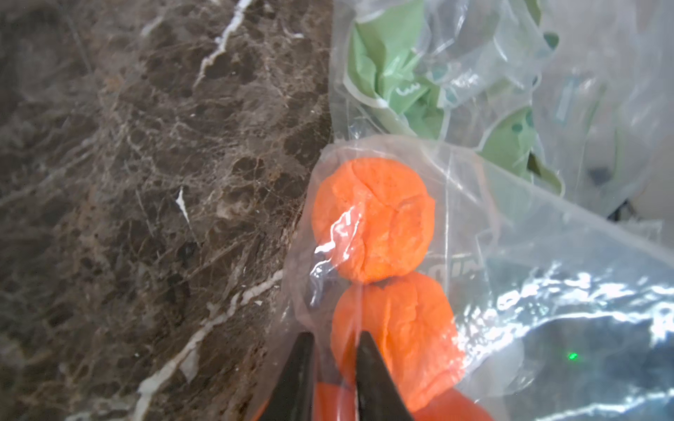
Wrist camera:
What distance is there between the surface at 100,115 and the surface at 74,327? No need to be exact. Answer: 10 cm.
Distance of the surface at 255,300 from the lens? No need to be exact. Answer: 14 cm.
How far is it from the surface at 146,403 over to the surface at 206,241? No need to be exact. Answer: 7 cm.
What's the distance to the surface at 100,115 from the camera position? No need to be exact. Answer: 12 cm.
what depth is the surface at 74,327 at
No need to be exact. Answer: 11 cm.
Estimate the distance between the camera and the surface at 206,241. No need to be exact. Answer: 13 cm.
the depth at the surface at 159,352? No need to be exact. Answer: 12 cm.
